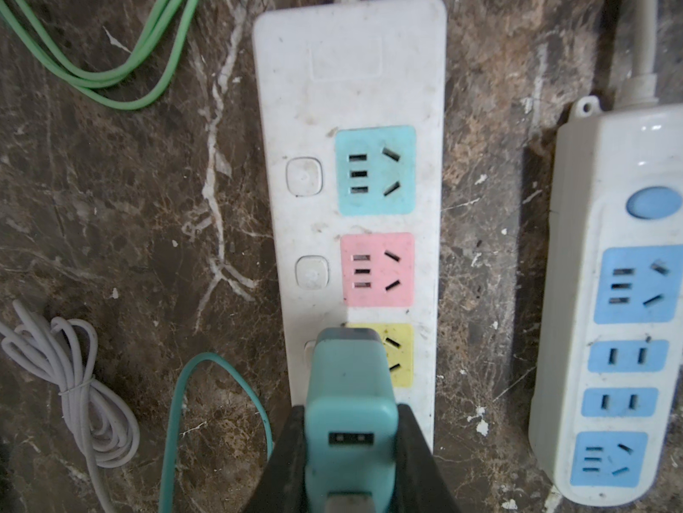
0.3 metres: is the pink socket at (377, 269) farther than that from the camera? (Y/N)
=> N
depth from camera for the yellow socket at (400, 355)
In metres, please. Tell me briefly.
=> 0.143 metres, roughly.
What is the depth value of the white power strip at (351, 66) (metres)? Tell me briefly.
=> I'd say 0.115 metres.
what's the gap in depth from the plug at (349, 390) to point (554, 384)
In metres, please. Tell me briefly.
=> Close to 0.067 metres.
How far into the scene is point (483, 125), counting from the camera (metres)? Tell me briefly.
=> Point (483, 125) sits about 0.141 metres away.
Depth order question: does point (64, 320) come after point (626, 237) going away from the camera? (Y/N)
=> Y
